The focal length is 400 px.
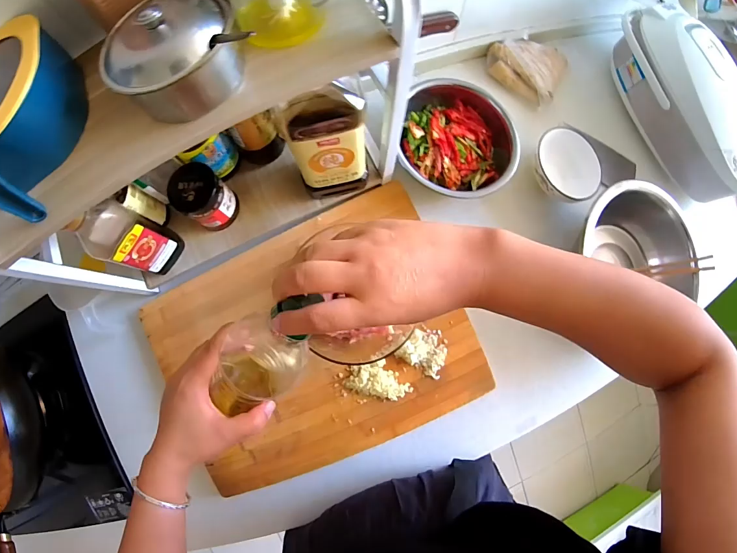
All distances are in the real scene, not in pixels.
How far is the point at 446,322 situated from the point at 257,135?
1.138ft

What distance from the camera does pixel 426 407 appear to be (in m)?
0.524

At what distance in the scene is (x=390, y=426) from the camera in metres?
0.518

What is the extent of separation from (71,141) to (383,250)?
0.844 ft

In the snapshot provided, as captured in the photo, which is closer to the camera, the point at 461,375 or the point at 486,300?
the point at 486,300

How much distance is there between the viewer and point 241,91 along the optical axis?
0.820ft

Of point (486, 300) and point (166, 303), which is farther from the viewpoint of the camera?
point (166, 303)

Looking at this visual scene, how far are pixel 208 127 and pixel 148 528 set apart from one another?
34.2 centimetres

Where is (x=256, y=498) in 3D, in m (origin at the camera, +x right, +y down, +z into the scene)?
(-0.155, 0.324, 0.500)

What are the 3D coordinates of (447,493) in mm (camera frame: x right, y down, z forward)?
(95, 238, 390)

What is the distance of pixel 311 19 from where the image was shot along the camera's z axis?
24.8 cm

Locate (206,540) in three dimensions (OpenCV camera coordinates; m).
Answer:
(-0.247, 0.426, 0.497)

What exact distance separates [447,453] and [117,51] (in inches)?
23.44

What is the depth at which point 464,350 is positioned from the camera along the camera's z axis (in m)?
0.530

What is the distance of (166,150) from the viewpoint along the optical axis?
0.803 ft

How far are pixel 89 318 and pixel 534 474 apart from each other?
1.450m

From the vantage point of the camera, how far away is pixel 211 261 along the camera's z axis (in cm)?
53.3

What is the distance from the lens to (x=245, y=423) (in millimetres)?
309

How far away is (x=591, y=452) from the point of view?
128.8cm

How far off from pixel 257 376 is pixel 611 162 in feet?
2.105
